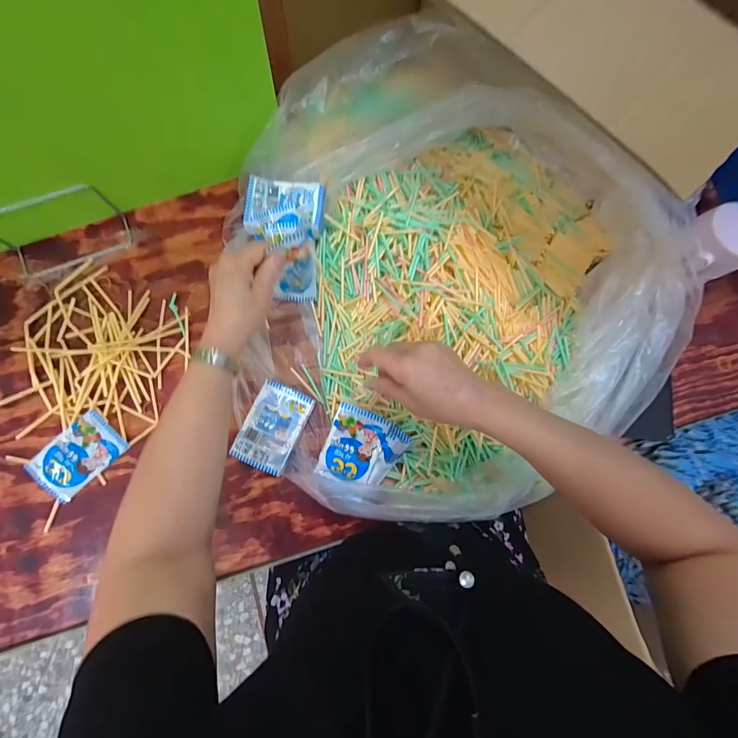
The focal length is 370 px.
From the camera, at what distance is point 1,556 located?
447 mm

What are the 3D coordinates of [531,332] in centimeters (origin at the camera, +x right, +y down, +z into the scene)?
(20.5, -4.6, 46.5)

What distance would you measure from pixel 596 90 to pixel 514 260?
0.201m

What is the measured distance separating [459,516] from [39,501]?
51.9 centimetres

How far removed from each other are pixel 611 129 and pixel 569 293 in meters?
0.240

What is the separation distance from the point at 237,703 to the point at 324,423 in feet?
0.945

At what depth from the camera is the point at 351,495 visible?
1.489 ft

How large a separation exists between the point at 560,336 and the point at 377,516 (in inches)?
12.80

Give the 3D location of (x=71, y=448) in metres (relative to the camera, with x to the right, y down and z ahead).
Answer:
(-0.374, 0.101, 0.455)

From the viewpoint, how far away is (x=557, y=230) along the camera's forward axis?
516 mm

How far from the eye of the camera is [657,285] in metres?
0.407

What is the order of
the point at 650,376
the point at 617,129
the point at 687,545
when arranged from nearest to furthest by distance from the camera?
the point at 687,545, the point at 617,129, the point at 650,376

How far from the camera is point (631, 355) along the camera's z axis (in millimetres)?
409

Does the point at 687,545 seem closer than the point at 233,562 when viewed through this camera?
Yes

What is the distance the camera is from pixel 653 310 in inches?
16.07

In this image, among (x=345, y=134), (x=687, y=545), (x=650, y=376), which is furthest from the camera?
(x=345, y=134)

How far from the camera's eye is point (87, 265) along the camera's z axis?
506 mm

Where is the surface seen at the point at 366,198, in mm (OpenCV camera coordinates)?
(-4, -232, 499)

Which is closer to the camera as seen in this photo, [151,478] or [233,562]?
[151,478]

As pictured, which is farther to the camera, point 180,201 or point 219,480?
point 180,201

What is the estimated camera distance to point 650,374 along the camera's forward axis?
0.407 metres

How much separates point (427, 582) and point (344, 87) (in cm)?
49.2

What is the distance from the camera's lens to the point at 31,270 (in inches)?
19.70
